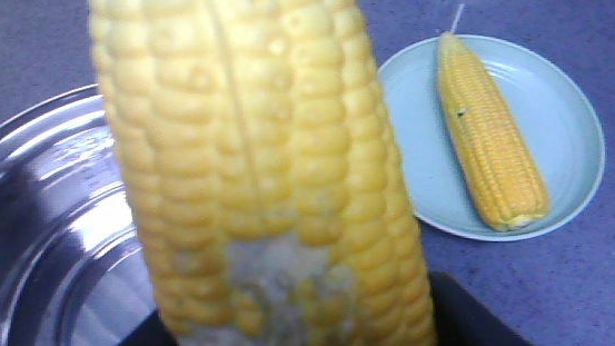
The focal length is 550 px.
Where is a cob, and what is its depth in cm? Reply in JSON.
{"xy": [256, 152], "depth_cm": 7.6}
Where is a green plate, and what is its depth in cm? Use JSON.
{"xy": [555, 117], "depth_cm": 47.6}
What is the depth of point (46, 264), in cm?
35.2
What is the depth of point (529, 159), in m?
0.415
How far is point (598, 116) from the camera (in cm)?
49.8
